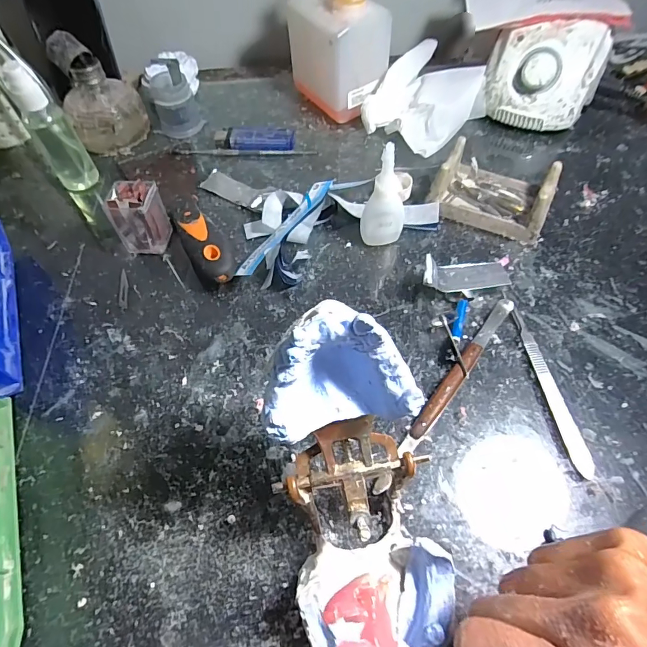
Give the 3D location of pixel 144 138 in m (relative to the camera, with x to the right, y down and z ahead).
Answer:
(-0.192, -0.198, 0.451)

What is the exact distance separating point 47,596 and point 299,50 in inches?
19.53

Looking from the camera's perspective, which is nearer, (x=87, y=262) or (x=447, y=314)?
(x=447, y=314)

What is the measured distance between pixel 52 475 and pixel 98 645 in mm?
102

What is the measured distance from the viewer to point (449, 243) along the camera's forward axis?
1.181ft

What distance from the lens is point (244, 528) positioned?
0.249 meters

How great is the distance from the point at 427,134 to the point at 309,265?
7.60 inches

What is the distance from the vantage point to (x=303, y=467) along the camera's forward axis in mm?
214

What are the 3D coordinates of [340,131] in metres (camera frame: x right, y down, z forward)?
(0.018, -0.206, 0.450)

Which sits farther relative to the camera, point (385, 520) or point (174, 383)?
point (174, 383)

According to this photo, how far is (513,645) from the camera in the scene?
0.424ft

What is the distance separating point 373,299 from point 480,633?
0.754 ft

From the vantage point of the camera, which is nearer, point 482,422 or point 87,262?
point 482,422

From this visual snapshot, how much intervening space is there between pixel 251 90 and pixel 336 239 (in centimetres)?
25.8

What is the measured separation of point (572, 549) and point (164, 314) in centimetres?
29.3

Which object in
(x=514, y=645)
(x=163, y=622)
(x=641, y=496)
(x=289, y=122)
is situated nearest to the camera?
(x=514, y=645)

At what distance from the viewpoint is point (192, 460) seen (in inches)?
10.57

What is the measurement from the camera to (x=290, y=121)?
0.458 m

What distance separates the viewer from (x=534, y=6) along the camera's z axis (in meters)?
0.405

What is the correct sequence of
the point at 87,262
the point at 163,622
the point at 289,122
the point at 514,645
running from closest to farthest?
the point at 514,645, the point at 163,622, the point at 87,262, the point at 289,122

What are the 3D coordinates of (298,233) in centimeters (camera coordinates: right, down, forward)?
(-2.1, -7.7, 35.9)

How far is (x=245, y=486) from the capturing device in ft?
0.854

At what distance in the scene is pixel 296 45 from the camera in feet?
1.425
